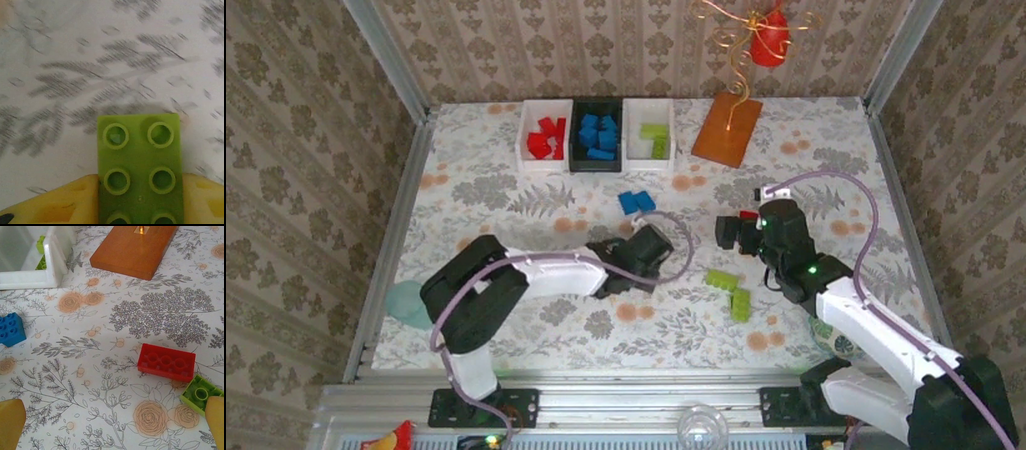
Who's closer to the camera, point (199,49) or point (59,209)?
Point (59,209)
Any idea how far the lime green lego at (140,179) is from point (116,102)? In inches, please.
1.3 in
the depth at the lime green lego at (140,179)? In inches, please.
3.4 in
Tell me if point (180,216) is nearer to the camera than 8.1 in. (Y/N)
Y
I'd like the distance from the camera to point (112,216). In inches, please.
3.4 in
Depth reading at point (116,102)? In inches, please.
4.0 in
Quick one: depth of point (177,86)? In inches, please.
3.9 in
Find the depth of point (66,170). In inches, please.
4.0 in
